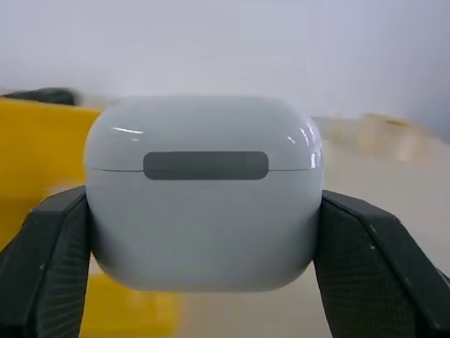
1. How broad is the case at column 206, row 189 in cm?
Approximately 5.0 cm
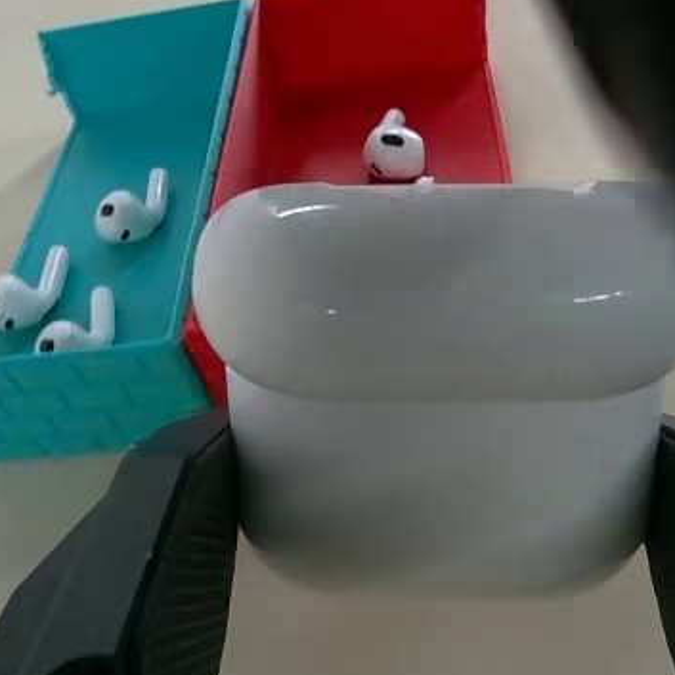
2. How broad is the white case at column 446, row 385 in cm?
Approximately 4.9 cm
